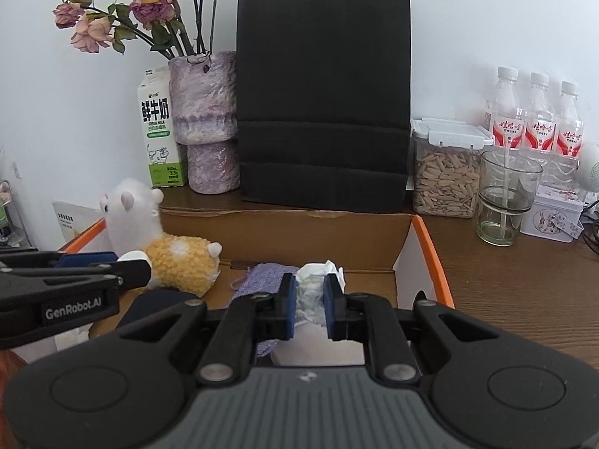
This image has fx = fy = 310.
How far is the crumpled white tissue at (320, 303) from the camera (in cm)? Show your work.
Real size ≈ 2.7 cm
Opposite edges: (320, 263), (320, 326)
Size in pixels = 326 - 263 = 63 px
Depth = focal length * real size / size in pixels = 310 * 2.7 / 63 = 13.3 cm
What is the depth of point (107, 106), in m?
0.653
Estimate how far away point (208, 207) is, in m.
0.487
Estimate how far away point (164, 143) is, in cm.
52.9
